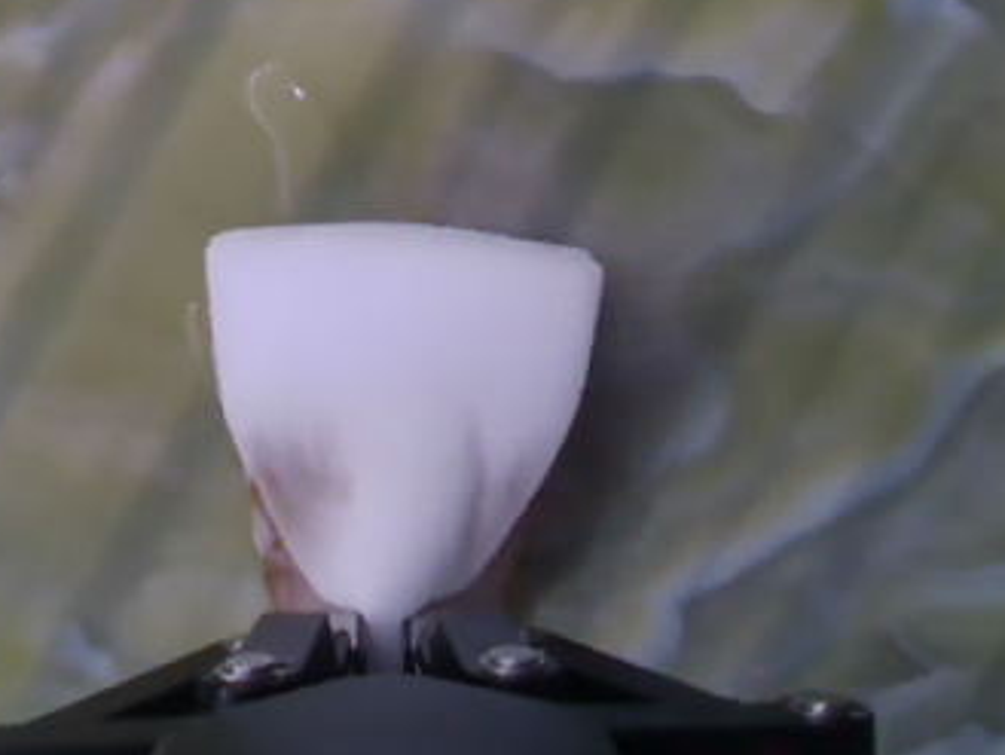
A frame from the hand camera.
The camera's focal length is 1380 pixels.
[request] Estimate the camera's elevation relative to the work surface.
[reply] The lens's height over the work surface is 0.271 meters.
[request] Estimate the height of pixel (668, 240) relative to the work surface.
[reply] Measured up from the work surface, pixel (668, 240) is at 0.000 meters.
